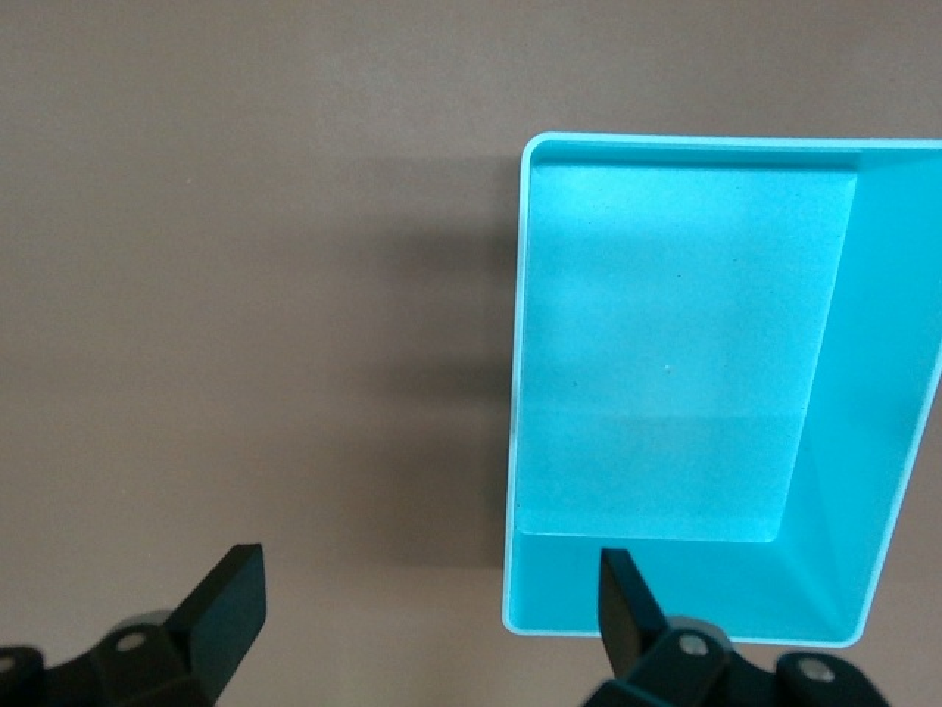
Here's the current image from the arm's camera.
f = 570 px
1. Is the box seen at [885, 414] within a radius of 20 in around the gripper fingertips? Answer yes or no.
yes
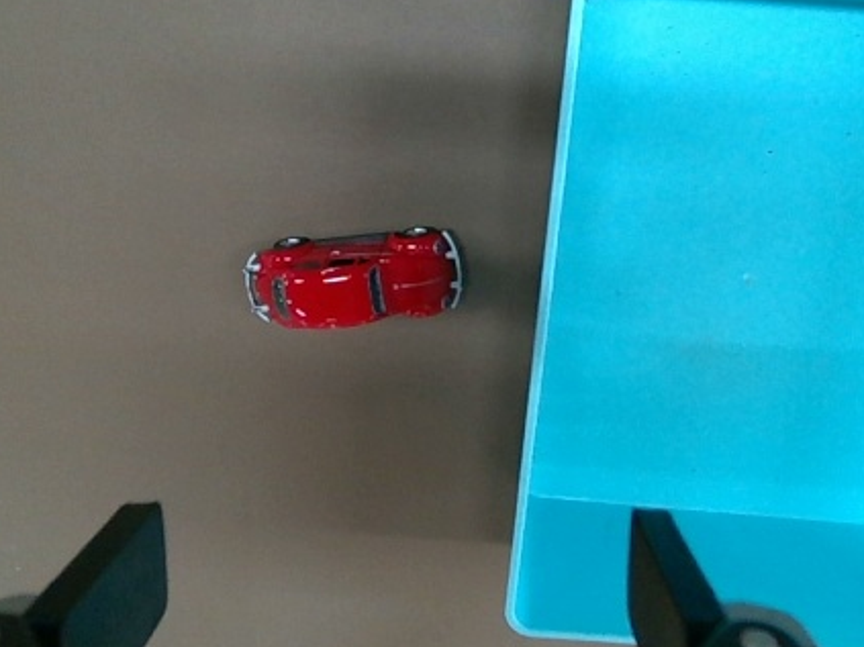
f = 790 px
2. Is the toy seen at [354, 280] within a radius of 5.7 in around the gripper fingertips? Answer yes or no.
no
